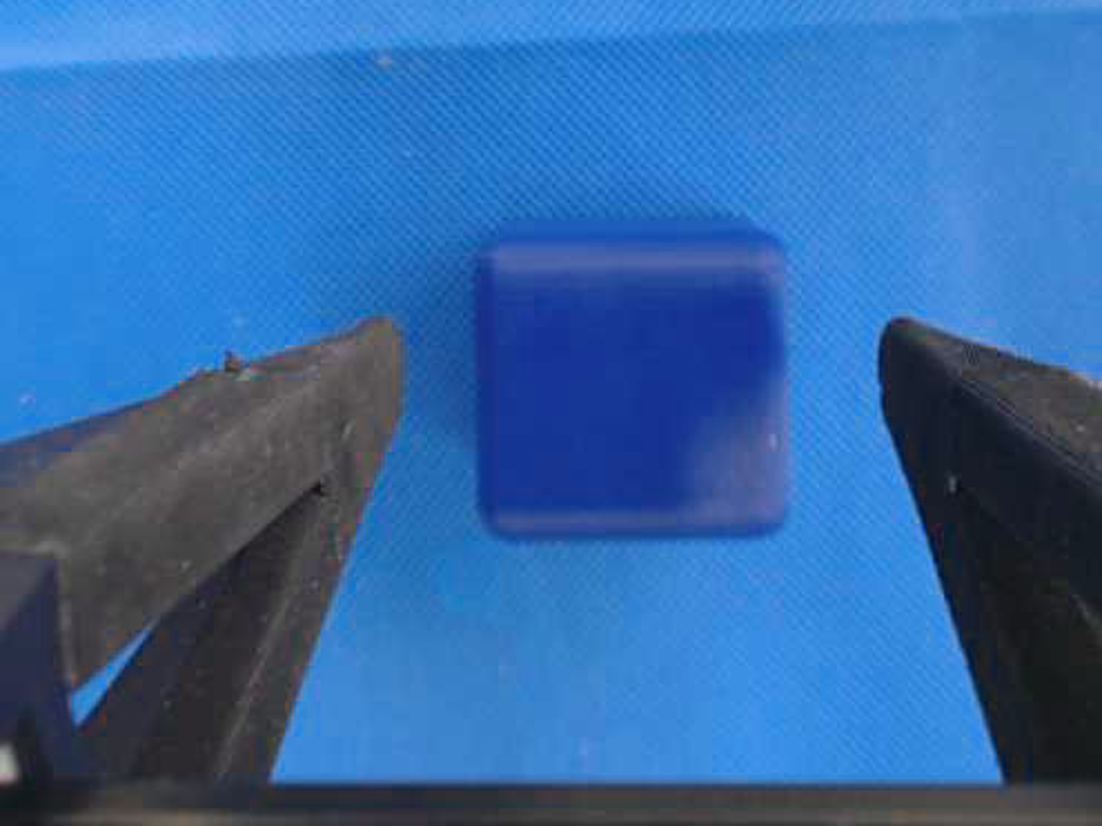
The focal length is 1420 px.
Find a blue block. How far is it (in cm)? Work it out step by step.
Position in the image: (635, 384)
Opposite edges: (477, 383), (789, 378)
Span in pixels = sqrt((789 - 477)^2 + (383 - 378)^2) = 312 px
True span: about 4.0 cm
Depth = focal length * true span / span in pixels = 1420 * 4.0 / 312 = 18.2 cm
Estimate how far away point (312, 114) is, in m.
0.218
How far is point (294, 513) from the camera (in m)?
0.142
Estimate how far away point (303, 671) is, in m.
0.138
